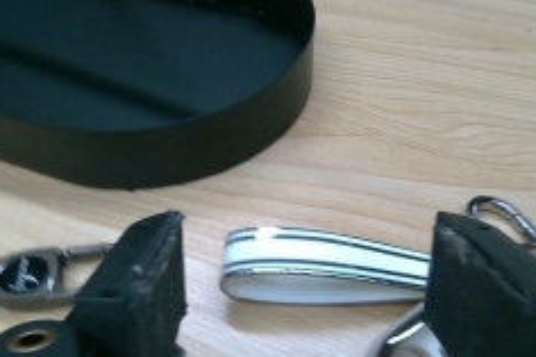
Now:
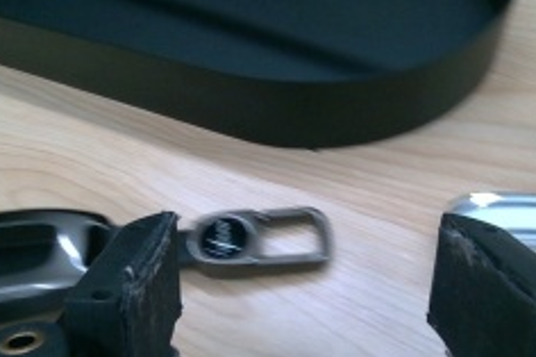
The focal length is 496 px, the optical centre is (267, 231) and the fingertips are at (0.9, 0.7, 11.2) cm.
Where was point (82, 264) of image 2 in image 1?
out of view
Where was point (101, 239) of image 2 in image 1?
out of view
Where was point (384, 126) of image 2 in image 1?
[198, 167]
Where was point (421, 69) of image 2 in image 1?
[229, 111]
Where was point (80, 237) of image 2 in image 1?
out of view
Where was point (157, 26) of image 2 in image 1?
[7, 75]
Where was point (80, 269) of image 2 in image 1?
out of view
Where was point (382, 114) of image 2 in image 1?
[196, 156]
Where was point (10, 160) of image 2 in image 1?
out of view
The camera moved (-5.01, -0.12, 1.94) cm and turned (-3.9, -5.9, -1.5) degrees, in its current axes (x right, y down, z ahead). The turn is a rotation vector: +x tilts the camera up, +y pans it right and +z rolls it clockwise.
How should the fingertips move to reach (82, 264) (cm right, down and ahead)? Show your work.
Match in image 1: out of view, so can't triangulate
Estimated depth ≈ 14.4 cm
Right of the camera = (x - centre x) × depth / focal length = (82 - 267) × 14.4 / 496 = -5.4 cm
Down from the camera = (y - centre y) × depth / focal length = (264 - 231) × 14.4 / 496 = 1.0 cm
Offset = (right, down, depth) - fingertips = (-5.4, 1.0, 14.4) - (0.9, 0.7, 11.2) = (-6.3, 0.3, 3.2) cm
Between the fingers? no
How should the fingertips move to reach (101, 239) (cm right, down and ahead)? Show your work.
Match in image 1: out of view, so can't triangulate
Estimated depth ≈ 14.8 cm
Right of the camera = (x - centre x) × depth / focal length = (101 - 267) × 14.8 / 496 = -5.0 cm
Down from the camera = (y - centre y) × depth / focal length = (239 - 231) × 14.8 / 496 = 0.2 cm
Offset = (right, down, depth) - fingertips = (-5.0, 0.2, 14.8) - (0.9, 0.7, 11.2) = (-5.9, -0.5, 3.6) cm
Between the fingers? no
